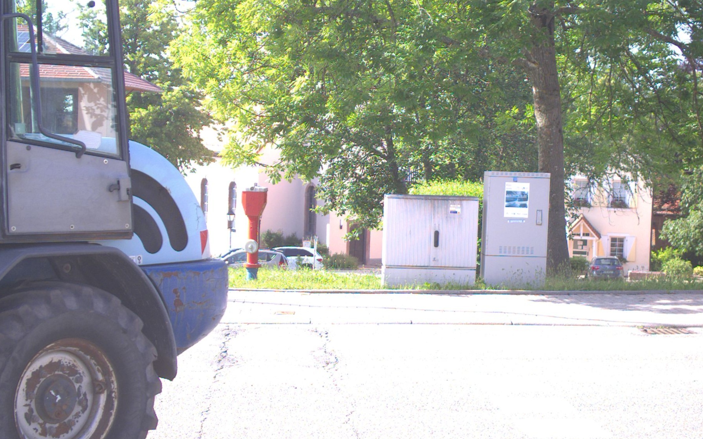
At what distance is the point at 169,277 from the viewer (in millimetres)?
6210

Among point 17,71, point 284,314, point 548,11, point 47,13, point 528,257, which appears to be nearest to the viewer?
point 47,13

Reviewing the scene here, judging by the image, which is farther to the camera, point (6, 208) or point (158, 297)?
point (158, 297)

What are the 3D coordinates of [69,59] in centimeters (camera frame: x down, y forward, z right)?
(-70, 591, -124)

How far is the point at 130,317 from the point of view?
20.0 feet

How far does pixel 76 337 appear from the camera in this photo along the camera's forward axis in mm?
5880

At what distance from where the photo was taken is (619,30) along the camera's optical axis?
15851 millimetres

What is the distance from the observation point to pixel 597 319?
13.9 metres

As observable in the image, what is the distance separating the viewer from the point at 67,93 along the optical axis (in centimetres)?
590

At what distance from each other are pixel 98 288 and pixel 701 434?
3.91 meters

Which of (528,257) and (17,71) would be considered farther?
(528,257)

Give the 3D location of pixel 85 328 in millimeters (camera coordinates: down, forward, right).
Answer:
(472, 5887, -1164)

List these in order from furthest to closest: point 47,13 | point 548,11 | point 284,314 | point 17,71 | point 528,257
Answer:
point 548,11, point 528,257, point 284,314, point 17,71, point 47,13

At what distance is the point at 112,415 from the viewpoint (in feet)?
20.2

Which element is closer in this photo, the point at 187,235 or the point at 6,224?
the point at 6,224

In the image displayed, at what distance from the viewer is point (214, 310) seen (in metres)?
6.46

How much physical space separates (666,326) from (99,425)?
865cm

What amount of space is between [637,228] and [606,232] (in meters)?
2.95

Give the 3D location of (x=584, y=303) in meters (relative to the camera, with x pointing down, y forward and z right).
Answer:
(0.94, 15.27, 2.65)

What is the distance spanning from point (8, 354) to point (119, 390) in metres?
0.67

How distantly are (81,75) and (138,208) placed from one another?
2.13 ft

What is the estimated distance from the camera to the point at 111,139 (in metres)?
6.07

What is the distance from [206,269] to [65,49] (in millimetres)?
1335
